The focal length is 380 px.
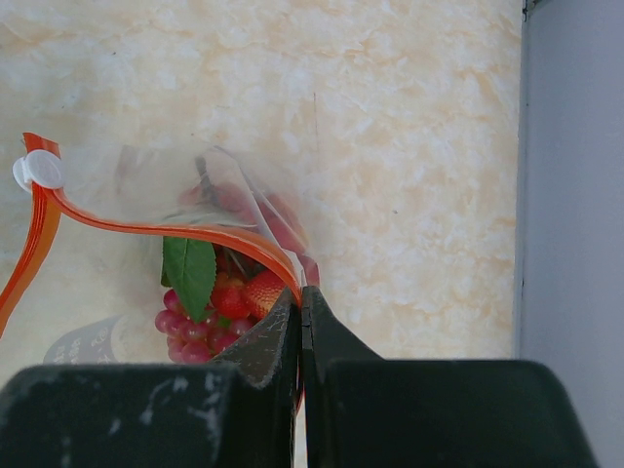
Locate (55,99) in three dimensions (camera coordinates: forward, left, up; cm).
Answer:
(32.4, 22.1, 11.8)

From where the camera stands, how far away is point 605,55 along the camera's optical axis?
45.3cm

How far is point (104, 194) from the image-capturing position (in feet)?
1.08

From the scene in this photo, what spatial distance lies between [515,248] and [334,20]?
34.2 cm

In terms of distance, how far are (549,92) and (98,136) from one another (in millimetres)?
555

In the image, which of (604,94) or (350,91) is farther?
(604,94)

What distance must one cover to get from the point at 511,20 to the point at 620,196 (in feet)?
0.88

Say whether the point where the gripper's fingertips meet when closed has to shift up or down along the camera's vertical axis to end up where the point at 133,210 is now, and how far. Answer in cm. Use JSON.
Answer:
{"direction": "up", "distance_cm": 4.4}

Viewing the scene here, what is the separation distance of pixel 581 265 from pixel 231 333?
1.364 ft

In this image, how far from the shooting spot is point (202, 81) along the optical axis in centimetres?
36.6

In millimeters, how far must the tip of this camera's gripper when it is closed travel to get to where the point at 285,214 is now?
235

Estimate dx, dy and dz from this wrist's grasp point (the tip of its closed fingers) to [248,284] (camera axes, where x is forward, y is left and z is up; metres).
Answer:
(0.125, 0.042, -0.013)

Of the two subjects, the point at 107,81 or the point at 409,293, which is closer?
the point at 107,81

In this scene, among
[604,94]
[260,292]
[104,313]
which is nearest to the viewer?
[260,292]

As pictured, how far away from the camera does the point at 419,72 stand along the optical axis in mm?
447

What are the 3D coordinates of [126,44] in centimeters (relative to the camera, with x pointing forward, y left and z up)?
(34.7, 17.0, 17.7)

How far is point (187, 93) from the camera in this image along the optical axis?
360 mm

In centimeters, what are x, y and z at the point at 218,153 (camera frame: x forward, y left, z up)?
(36.4, 8.9, 8.0)

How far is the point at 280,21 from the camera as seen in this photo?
0.40 m

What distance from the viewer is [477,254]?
450 mm

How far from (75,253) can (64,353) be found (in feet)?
0.27

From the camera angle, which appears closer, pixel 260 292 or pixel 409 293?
pixel 260 292

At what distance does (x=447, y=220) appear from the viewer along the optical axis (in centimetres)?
44.0

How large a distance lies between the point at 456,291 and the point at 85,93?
1.390 ft

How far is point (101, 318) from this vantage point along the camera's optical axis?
32.1cm

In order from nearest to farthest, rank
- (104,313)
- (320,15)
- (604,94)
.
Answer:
(104,313), (320,15), (604,94)

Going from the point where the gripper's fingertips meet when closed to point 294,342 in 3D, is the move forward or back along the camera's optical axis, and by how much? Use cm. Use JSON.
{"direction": "back", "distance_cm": 6.1}
